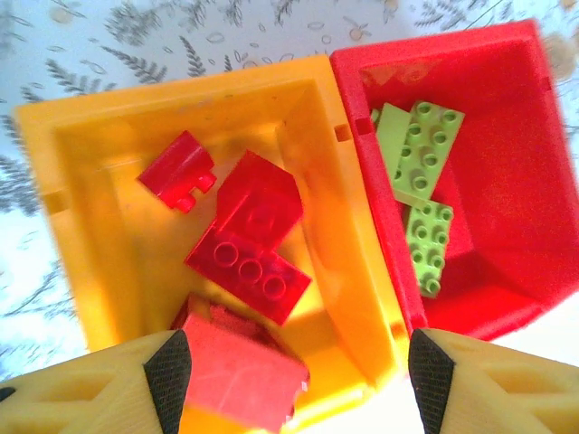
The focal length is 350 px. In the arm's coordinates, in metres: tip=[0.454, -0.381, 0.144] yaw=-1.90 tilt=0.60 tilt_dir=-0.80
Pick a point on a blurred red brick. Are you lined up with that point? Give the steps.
Blurred red brick: pixel (240, 375)
Spot straight below the gripper: (243, 296)
Offset right in the image ≈ -0.008 m
Offset up in the image ≈ -0.026 m
Image right, in the arm's axes = (cos(yaw), sin(yaw)) = (cos(-1.90), sin(-1.90)) = (-0.323, -0.946)
Image up, in the arm's axes = (-sin(yaw), cos(yaw)) = (0.946, -0.323)
Move = offset right · image right + offset up · image up = -0.008 · (-0.323, -0.946) + (-0.026) · (0.946, -0.323) = (-0.022, 0.016) m
New position = tip + move = (0.454, -0.381) + (-0.022, 0.016) = (0.432, -0.365) m
Length of the move = √((-0.022)² + 0.016²) = 0.027 m
Lined up (within 0.02 m)? 0.027 ≥ 0.02, so no
